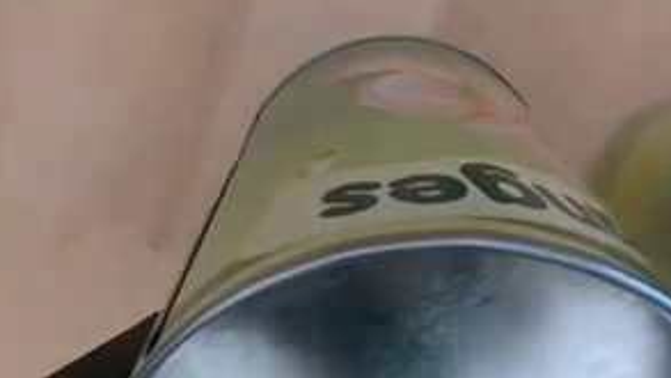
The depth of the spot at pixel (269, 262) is 6.8cm.
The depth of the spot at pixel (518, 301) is 7.5cm.
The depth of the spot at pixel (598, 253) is 6.9cm.
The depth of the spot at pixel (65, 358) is 18.4cm.
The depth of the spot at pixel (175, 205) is 18.5cm.
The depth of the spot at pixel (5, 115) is 18.4cm.
